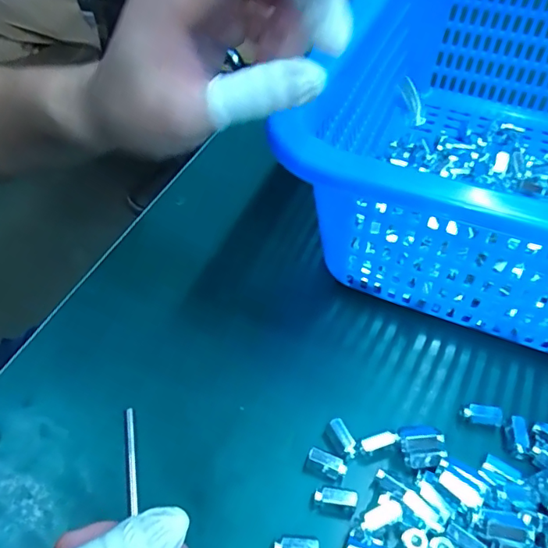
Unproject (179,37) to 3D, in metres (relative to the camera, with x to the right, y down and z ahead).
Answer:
(-0.038, -0.095, 0.201)

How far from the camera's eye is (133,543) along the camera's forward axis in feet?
0.59

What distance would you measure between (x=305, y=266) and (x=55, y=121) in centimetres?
18.6

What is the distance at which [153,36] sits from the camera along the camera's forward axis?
20.2 centimetres

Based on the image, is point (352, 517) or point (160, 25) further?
point (352, 517)

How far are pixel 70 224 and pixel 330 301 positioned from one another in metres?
1.45

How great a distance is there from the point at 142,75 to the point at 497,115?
40.8 centimetres

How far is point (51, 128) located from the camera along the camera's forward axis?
0.26 meters

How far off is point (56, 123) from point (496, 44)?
41.1 cm

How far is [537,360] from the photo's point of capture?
12.50 inches

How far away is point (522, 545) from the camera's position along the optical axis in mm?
231

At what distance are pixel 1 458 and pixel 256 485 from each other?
0.14m

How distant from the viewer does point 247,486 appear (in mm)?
270

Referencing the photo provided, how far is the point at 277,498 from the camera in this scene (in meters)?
0.27

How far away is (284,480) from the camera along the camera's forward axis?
273 mm

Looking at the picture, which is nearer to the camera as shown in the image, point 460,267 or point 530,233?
point 530,233

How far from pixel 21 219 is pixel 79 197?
7.32 inches

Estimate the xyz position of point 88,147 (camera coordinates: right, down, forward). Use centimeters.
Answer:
(-9.4, -6.4, 25.3)

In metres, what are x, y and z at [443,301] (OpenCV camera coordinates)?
(0.106, 0.017, 0.314)

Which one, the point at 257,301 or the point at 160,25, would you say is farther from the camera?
the point at 257,301

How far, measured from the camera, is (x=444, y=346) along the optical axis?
1.113ft

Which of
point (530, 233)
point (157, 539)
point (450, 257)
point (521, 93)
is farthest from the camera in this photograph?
point (521, 93)

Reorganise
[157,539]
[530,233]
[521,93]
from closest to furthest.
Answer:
1. [157,539]
2. [530,233]
3. [521,93]
